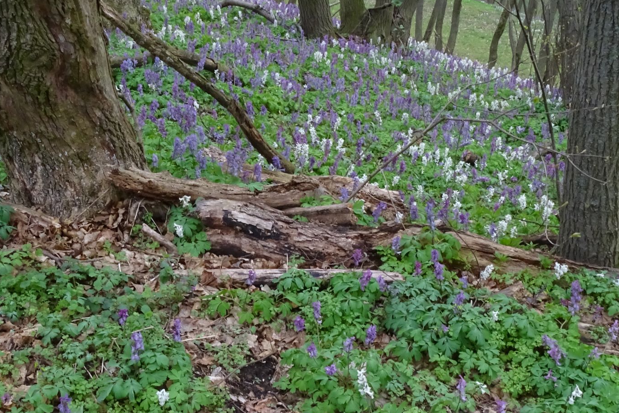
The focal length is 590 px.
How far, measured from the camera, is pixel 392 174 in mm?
7447

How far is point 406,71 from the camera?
1215 centimetres

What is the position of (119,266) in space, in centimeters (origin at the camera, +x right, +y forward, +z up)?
(-162, 491, -52)

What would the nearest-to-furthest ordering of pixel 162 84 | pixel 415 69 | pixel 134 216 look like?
pixel 134 216, pixel 162 84, pixel 415 69

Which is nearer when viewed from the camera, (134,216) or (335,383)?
(335,383)

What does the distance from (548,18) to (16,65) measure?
19357 mm

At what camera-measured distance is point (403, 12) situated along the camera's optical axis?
1485 cm

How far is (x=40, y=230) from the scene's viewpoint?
5115mm

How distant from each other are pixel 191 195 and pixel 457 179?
11.9 feet

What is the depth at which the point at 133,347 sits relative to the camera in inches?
156

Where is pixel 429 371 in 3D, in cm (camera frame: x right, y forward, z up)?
(88, 423, -121)

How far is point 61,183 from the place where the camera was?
210 inches

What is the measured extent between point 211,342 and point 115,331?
0.73 m

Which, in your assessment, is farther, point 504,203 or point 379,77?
point 379,77

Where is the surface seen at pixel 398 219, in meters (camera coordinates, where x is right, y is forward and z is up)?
(0.87, 5.83, -0.14)

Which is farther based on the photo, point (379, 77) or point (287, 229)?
point (379, 77)

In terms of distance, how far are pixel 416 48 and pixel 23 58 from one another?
11.3 m

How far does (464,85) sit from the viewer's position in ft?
37.3

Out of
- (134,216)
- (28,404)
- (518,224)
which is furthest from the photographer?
(518,224)

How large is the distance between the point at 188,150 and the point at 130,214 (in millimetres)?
1454

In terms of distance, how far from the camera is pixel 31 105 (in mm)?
5020

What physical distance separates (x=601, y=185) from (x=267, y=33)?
8.35 meters

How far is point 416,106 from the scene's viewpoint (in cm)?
971
